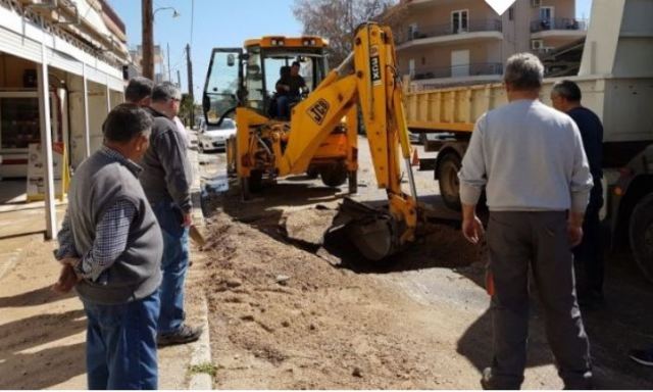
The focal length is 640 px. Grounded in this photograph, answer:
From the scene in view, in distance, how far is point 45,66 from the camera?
9.30 metres

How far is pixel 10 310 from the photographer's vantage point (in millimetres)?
5961

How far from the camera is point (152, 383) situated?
3.04 metres

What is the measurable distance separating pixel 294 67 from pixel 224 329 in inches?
312

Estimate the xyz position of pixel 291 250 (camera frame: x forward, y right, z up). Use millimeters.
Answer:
(7531, -415, -643)

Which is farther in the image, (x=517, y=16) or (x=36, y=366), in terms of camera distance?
(x=517, y=16)

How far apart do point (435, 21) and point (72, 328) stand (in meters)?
46.2

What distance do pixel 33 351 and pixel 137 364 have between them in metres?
2.40

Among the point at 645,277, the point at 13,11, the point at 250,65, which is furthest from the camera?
the point at 250,65

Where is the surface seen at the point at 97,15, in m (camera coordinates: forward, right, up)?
(21.42, -7.68, 6.04)

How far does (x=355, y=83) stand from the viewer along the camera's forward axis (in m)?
8.81

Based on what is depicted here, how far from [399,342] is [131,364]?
91.9 inches

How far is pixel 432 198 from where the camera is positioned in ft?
40.2

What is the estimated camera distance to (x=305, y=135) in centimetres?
1007

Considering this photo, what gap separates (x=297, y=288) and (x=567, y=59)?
5.33 m

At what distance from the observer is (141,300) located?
2992mm

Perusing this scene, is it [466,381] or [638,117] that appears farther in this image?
[638,117]

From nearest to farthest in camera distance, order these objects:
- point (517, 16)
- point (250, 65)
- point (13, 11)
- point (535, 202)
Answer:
point (535, 202) → point (13, 11) → point (250, 65) → point (517, 16)

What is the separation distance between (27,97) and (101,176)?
14183mm

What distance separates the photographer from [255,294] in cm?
590

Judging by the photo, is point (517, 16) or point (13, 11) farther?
point (517, 16)

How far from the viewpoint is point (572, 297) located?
3.58m

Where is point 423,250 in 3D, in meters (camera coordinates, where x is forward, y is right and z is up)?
(7.96, 1.21, -0.68)
